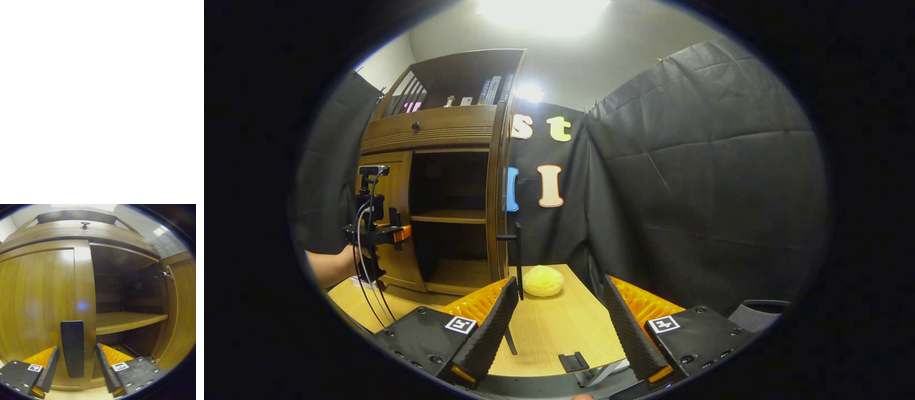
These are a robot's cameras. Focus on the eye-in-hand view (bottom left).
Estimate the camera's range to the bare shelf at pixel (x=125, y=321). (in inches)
It's 9.3 in away.
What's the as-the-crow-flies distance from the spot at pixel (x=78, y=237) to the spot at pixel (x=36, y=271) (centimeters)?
I get 15.0 cm.
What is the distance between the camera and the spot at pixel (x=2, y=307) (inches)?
Its depth is about 3.8 in.
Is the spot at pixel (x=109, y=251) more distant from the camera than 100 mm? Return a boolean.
True
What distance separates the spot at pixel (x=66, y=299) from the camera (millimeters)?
That's 145 mm.
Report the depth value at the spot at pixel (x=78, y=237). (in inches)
It's about 6.4 in away.
